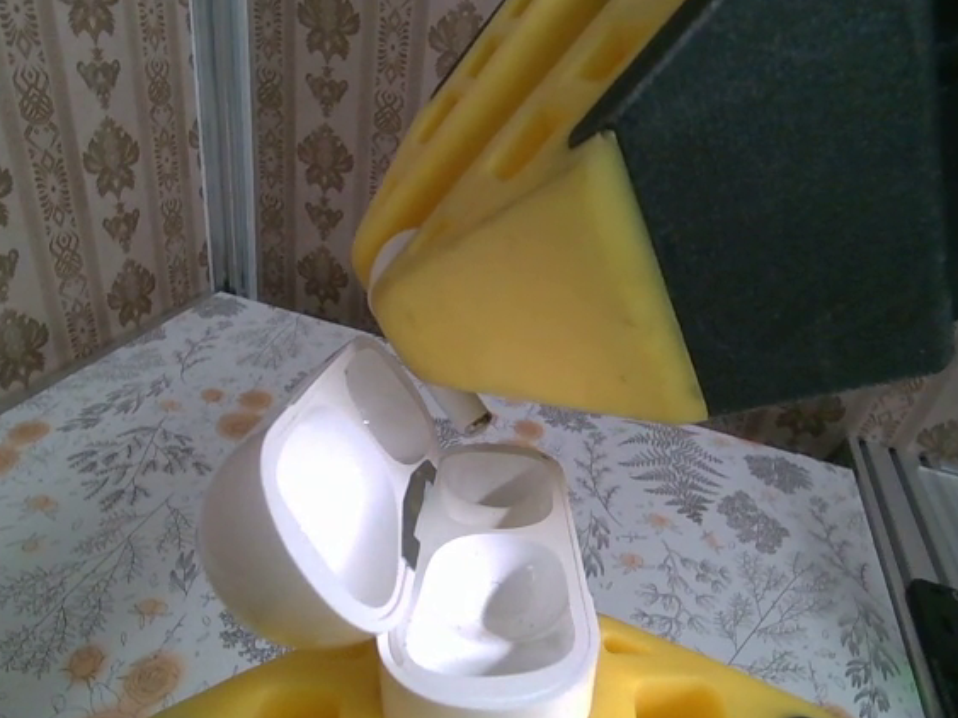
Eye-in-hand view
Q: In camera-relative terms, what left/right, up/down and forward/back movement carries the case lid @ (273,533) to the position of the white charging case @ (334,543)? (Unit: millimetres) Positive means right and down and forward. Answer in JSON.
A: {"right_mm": 3, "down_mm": 3, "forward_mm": 9}
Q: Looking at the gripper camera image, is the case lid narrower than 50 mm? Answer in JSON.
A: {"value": true}
